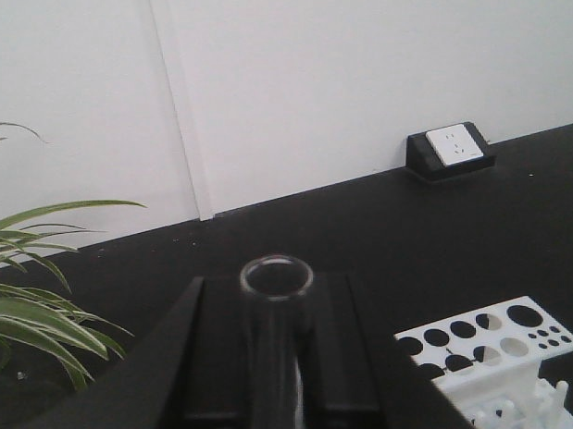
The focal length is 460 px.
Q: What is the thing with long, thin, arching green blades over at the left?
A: a leafy plant
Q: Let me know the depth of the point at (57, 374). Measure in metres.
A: 0.571 m
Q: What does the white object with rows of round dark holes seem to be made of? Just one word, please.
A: plastic
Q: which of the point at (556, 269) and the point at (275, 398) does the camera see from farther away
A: the point at (556, 269)
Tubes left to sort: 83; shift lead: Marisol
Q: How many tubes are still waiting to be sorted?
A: 83 tubes
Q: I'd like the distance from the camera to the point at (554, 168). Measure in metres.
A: 0.902 m
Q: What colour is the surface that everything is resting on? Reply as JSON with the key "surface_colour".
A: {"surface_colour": "black"}
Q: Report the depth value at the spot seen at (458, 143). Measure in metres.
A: 0.919 m
